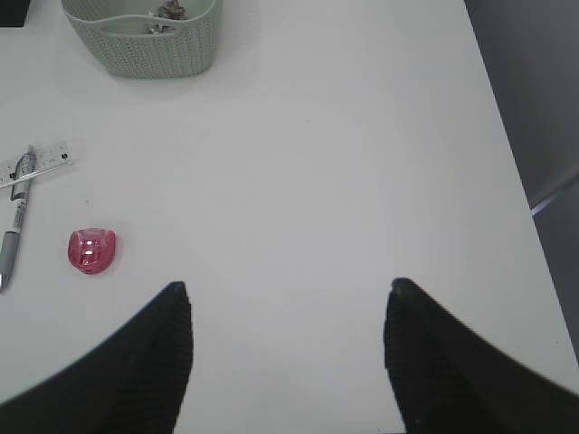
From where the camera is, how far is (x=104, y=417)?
2.56 inches

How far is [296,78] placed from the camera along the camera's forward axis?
1.695 feet

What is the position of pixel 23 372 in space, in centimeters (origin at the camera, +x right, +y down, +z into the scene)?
(-22.2, 14.4, 37.0)

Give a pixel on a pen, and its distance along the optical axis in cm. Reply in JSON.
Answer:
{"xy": [15, 226], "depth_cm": 41.3}

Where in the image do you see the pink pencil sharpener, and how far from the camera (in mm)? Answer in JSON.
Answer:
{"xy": [91, 250], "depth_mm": 397}

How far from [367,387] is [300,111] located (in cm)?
28.9

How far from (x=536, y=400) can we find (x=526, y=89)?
0.65 m

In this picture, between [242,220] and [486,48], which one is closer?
[242,220]

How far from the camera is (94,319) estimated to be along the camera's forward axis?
1.283 feet

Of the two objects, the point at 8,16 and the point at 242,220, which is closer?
the point at 242,220

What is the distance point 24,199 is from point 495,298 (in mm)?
455

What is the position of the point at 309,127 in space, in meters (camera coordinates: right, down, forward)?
(0.021, -0.080, 0.489)

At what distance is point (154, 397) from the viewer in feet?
0.29

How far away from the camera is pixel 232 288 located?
16.07 inches

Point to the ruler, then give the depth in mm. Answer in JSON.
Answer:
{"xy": [41, 162], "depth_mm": 447}

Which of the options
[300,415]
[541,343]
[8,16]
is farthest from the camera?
[8,16]

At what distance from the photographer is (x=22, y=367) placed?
0.37 m

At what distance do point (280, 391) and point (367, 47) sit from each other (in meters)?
0.40

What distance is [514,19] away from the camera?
63.8cm

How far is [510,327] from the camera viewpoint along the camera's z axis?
40.7 cm
